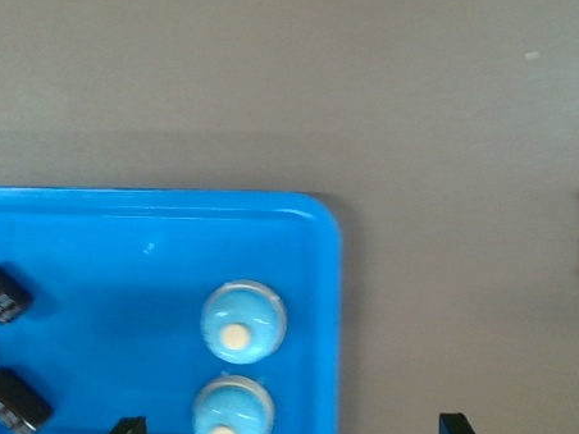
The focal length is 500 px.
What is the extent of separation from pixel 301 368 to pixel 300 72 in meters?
0.233

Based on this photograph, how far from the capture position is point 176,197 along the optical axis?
0.366 m

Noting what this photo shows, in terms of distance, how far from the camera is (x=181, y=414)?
42.5 centimetres

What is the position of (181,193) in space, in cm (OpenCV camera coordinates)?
(-7.8, -1.6, 36.6)

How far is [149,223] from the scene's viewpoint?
403 mm

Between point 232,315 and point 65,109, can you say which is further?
point 65,109

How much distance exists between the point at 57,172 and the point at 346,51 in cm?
24.7

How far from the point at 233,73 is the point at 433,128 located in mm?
154

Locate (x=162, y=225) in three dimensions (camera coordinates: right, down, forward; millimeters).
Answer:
(-101, 7, 402)

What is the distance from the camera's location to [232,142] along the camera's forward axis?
38.7 cm

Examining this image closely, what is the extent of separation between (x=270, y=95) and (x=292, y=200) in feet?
0.275

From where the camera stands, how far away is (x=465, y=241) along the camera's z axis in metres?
0.372

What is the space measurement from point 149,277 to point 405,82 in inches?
9.92

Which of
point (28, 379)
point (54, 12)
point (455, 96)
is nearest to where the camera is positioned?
point (455, 96)

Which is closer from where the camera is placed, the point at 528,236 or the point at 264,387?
the point at 528,236

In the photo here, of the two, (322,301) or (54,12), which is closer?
(322,301)

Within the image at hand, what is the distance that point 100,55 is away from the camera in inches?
15.47

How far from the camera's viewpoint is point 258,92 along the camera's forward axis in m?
0.379

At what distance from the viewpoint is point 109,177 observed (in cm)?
40.5

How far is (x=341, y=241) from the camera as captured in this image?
386 millimetres

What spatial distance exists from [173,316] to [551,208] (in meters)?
0.310

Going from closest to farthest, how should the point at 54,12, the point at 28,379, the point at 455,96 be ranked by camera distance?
the point at 455,96, the point at 54,12, the point at 28,379

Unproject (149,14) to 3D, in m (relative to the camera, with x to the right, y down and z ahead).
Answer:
(-0.104, -0.150, 0.383)
